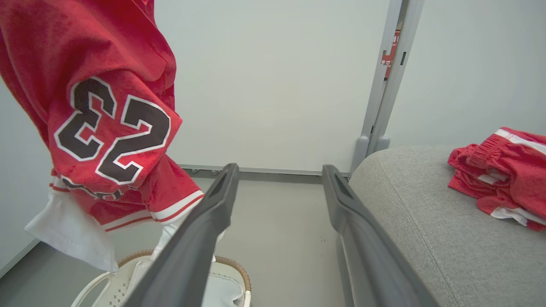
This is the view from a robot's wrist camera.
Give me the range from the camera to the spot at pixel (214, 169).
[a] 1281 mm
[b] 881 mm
b
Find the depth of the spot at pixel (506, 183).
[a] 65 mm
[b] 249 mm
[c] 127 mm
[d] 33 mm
b
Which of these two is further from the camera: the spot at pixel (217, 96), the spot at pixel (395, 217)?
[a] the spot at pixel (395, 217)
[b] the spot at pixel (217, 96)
b
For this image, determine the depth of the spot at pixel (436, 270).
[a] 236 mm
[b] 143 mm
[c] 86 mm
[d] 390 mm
a
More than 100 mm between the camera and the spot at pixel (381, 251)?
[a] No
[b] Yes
a
